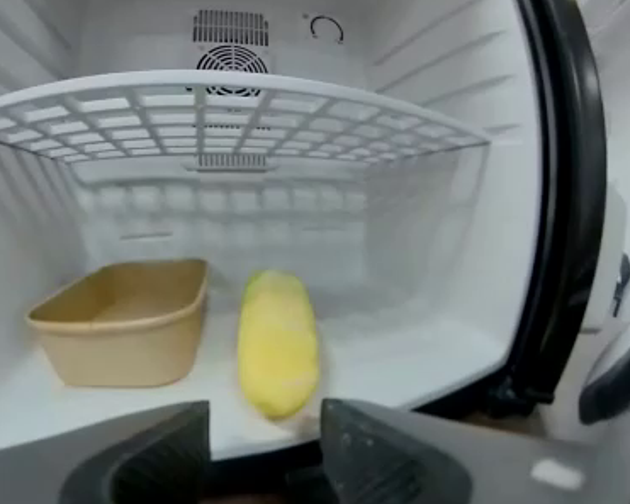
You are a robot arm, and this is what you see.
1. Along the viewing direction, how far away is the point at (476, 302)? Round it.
Depth: 8 in.
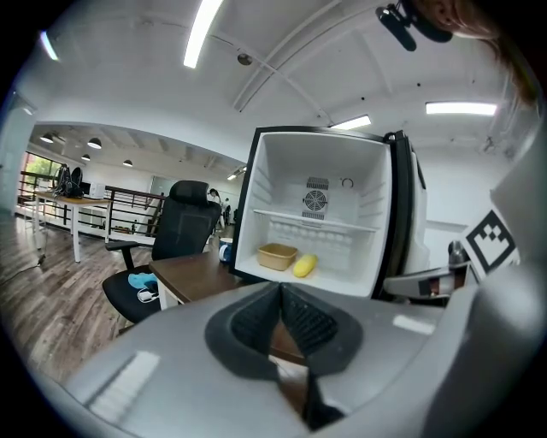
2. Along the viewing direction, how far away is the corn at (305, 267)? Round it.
Depth: 14 in.
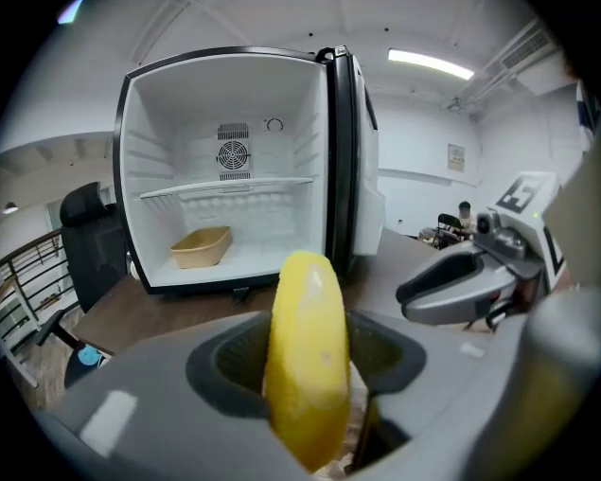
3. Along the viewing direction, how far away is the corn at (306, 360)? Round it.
Depth: 3 in.
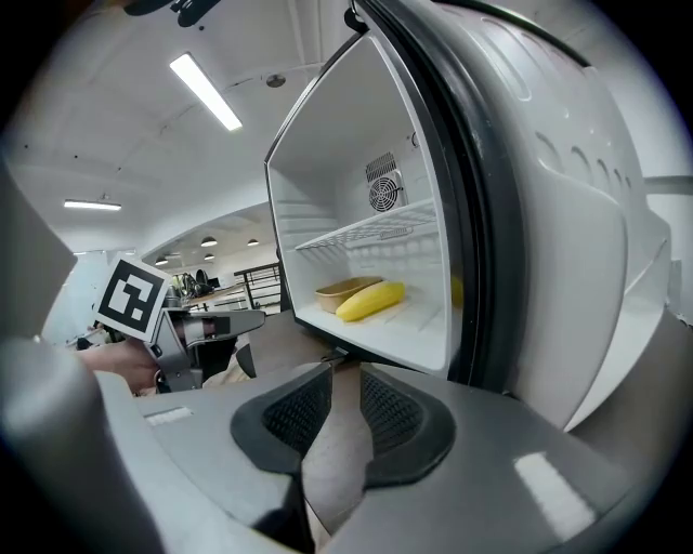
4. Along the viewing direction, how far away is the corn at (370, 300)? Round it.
Depth: 12 in.
